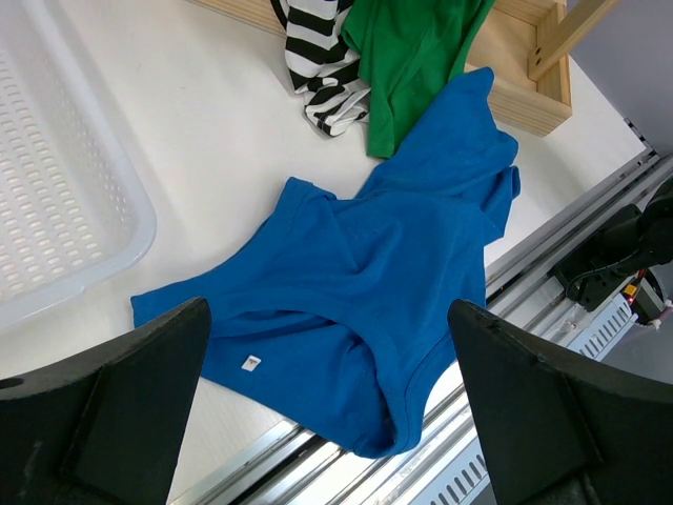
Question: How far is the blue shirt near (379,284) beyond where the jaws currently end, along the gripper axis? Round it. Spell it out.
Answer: Sixteen centimetres.

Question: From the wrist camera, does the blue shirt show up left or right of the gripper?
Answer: Right.

